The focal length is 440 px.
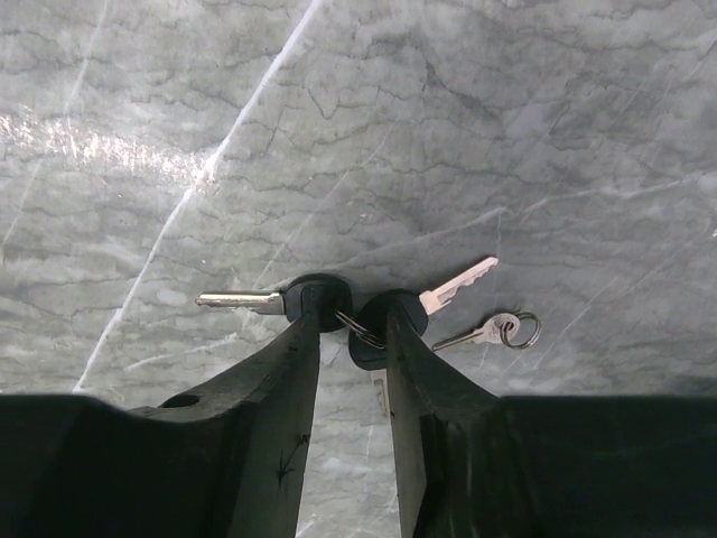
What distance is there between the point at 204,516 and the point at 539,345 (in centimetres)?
15.1

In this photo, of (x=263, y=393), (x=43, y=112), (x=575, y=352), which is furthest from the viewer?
(x=575, y=352)

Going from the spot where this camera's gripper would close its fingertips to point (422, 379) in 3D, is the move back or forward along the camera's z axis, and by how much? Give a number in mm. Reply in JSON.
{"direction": "back", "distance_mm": 61}

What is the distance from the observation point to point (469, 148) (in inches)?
5.42

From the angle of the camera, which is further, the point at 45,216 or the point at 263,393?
the point at 45,216

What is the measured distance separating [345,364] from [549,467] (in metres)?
0.148

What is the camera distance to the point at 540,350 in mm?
179

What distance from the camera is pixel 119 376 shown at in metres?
0.169

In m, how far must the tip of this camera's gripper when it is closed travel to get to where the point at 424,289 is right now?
0.030

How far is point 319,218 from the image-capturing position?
0.145m

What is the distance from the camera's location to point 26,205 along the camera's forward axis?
135 mm

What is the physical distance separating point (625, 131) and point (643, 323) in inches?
3.21

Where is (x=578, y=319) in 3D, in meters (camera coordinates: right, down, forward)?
(0.084, 0.021, 0.173)

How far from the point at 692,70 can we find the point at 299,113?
11.9 centimetres

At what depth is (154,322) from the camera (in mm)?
159

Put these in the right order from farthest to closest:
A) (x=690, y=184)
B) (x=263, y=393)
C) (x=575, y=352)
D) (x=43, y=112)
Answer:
(x=575, y=352), (x=690, y=184), (x=43, y=112), (x=263, y=393)

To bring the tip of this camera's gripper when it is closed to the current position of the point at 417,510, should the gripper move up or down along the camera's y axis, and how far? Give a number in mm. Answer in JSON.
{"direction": "down", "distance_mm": 20}

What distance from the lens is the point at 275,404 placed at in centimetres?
8.2

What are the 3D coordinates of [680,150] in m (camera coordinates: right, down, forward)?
(0.103, -0.038, 0.143)

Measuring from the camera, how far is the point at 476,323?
17.0cm

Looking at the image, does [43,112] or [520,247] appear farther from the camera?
[520,247]

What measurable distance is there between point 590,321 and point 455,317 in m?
0.056

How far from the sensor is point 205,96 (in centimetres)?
12.5

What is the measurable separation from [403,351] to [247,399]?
0.138ft

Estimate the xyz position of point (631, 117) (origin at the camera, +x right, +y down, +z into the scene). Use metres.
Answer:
(0.083, -0.047, 0.137)

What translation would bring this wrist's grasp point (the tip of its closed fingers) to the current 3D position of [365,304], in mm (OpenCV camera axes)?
(5, -5, 10)
